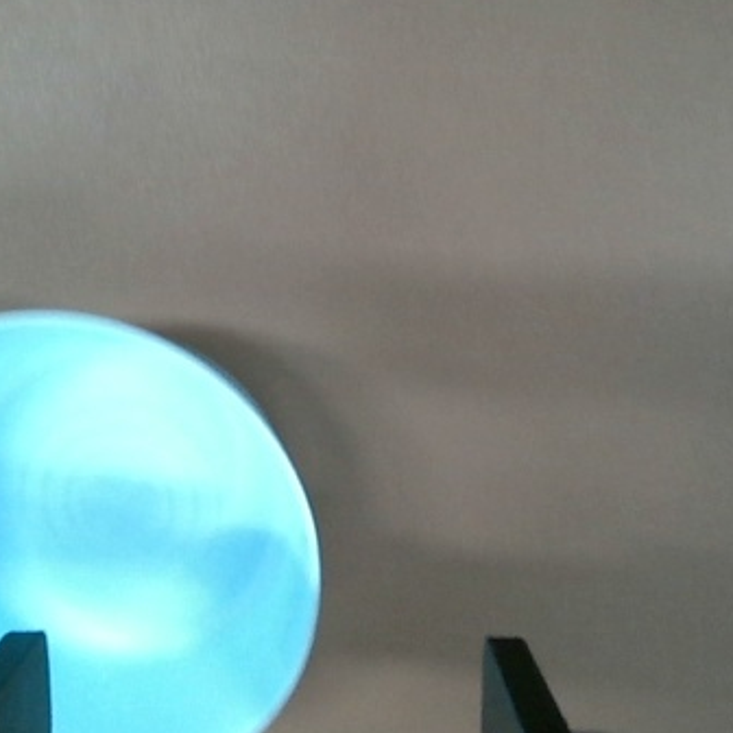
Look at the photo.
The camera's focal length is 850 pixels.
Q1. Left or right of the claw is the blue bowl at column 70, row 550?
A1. left

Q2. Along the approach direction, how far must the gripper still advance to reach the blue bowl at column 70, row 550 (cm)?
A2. 7.4

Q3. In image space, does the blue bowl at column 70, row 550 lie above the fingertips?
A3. yes

